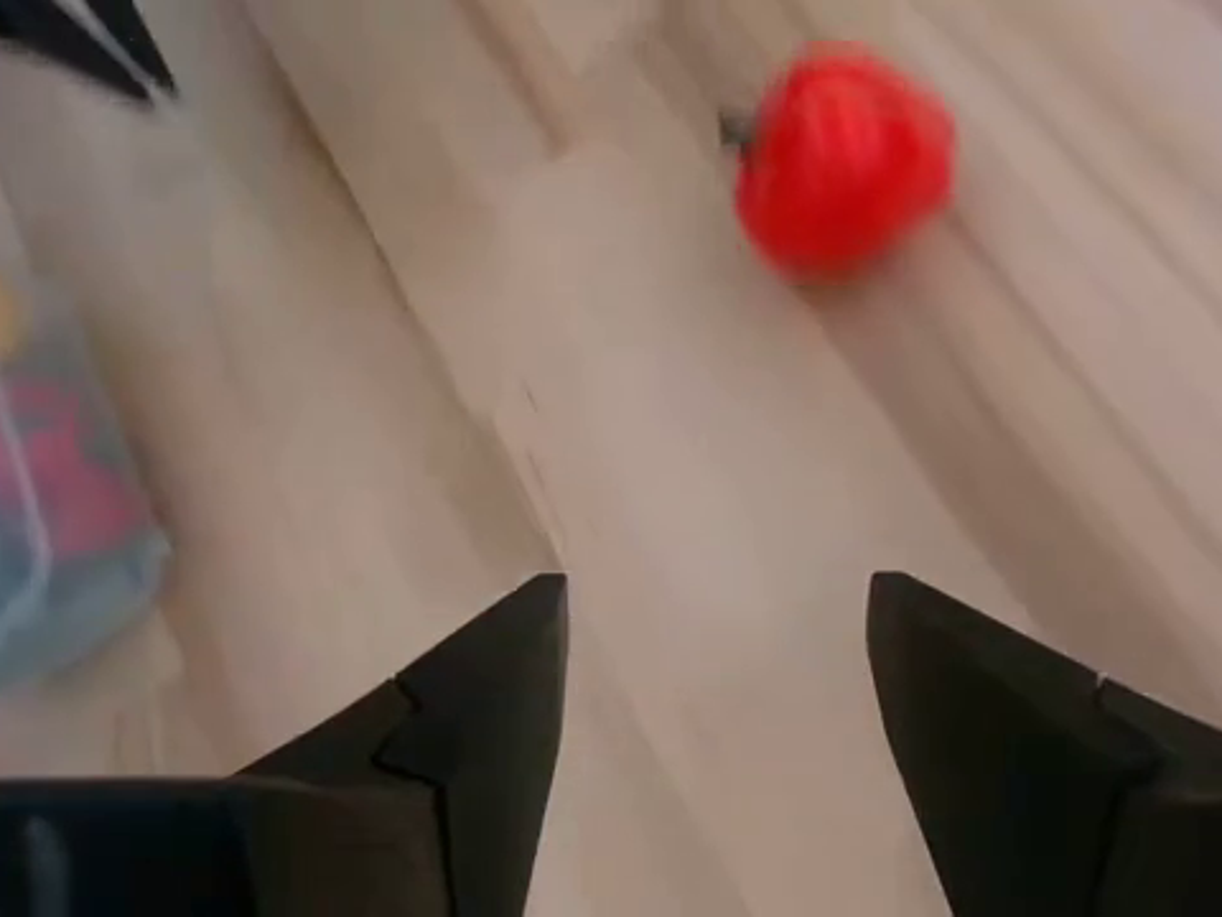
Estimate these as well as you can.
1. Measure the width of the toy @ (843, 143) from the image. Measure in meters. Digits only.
0.059
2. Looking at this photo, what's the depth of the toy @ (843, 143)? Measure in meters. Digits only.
0.211
